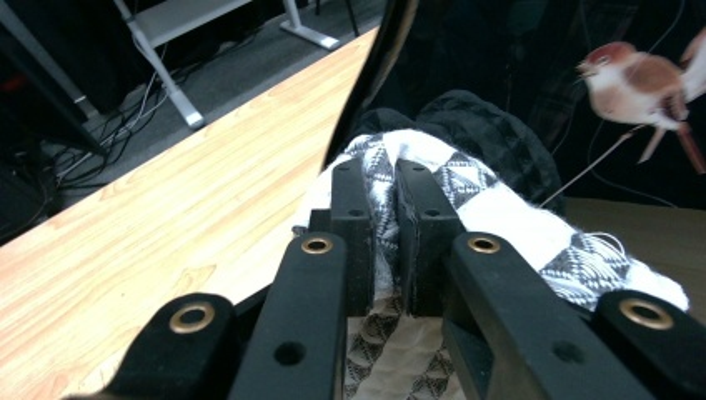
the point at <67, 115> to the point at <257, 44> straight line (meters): 1.12
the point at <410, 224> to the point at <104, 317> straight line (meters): 0.29
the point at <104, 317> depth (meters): 0.27
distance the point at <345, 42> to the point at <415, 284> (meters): 1.98
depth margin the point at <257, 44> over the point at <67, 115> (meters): 0.84
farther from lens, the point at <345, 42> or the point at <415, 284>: point at <345, 42>
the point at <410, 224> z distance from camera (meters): 0.08
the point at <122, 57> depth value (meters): 1.77
